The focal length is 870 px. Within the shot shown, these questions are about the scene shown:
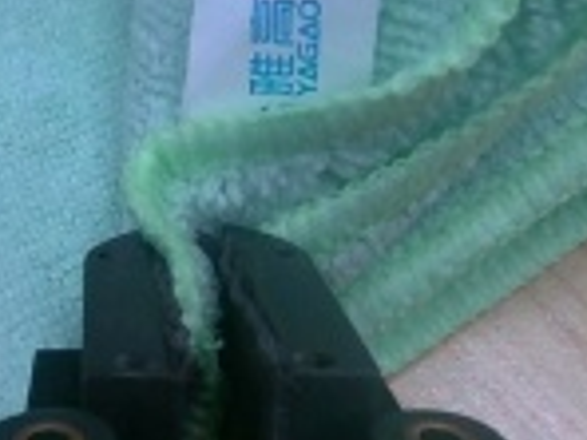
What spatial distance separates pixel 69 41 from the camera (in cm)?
13.4

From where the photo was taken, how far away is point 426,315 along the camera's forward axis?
103 mm

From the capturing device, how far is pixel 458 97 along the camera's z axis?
0.309 ft

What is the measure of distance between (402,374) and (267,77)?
38 mm

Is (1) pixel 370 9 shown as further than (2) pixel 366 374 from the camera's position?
Yes

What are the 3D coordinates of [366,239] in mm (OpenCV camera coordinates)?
(7, 2, 96)

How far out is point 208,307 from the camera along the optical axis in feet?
0.284

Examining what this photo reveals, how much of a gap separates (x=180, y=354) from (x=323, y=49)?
0.035 metres

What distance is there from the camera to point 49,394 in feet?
0.260

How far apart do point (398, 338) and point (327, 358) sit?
0.094ft

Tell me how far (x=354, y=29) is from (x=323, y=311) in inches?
1.22

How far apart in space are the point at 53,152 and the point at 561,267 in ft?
0.231

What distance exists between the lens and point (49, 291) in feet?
0.338

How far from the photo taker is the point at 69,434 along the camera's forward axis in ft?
0.216

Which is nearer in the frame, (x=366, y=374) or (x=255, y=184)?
(x=366, y=374)

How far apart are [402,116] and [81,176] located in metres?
0.046

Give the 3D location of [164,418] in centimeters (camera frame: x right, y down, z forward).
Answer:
(-1.1, 1.7, 7.2)

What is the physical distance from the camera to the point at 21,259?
10.8 centimetres

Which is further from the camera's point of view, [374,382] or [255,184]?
[255,184]

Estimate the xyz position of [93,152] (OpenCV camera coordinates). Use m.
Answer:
(-0.028, -0.009, 0.118)

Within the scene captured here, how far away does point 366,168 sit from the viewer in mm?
95
